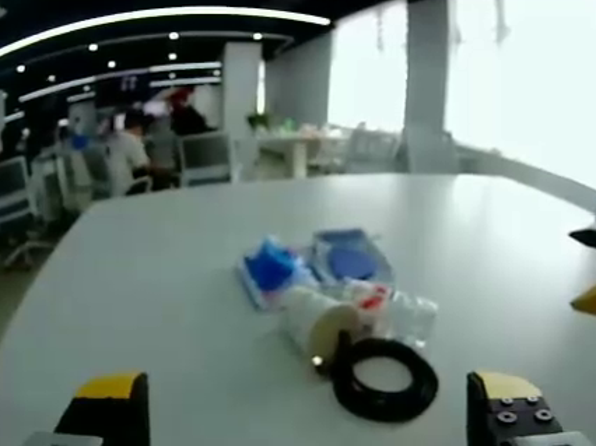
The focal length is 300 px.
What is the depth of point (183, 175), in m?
2.228
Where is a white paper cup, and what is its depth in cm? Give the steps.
Pixel: (314, 318)
Endpoints: (293, 339), (335, 299)
Span in the image = sqrt((335 - 293)^2 + (339 - 299)^2) = 58 px
Actual span: about 5.9 cm
Depth = focal length * actual span / span in the image = 300 * 5.9 / 58 = 30.5 cm
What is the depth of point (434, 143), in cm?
153.9
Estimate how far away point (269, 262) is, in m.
0.444
